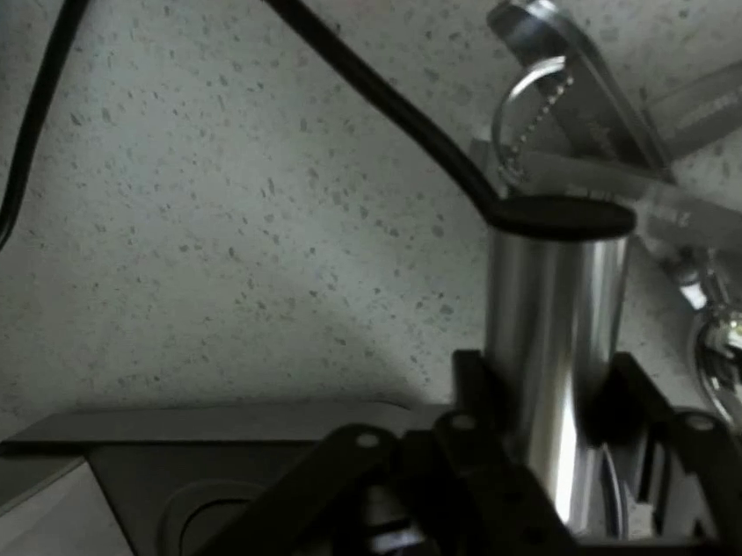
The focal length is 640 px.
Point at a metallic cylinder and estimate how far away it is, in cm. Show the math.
Position in the image: (556, 278)
Edge pixels: (485, 356), (607, 370)
Apparent size = √((607 − 485)² + (370 − 356)²) = 123 px
Actual size ≈ 2.7 cm
Distance = focal length × actual size / apparent size = 640 × 2.7 / 123 = 14.0 cm
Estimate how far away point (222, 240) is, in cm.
24.5
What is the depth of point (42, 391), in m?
0.35
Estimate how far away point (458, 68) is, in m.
0.18
